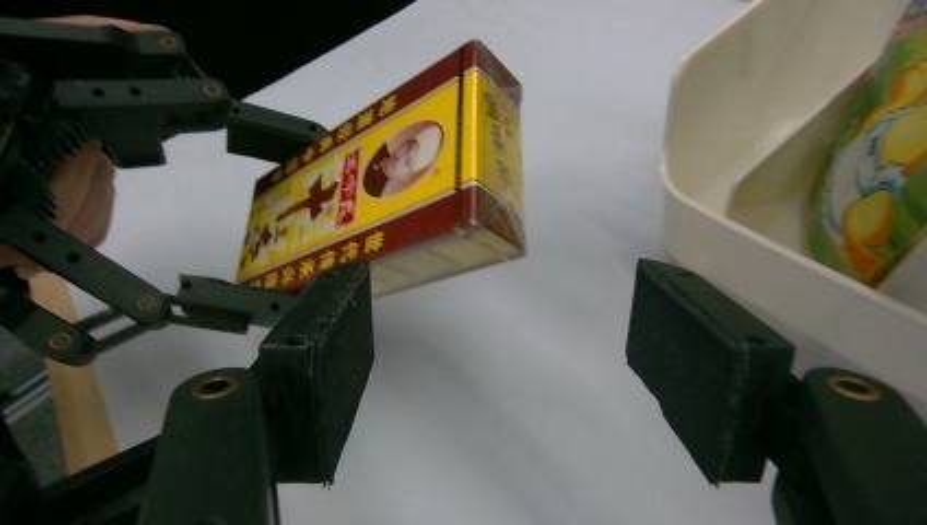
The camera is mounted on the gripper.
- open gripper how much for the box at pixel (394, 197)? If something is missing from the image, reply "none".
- approx. 0.093 meters
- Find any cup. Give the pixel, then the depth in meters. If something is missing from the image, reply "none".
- none
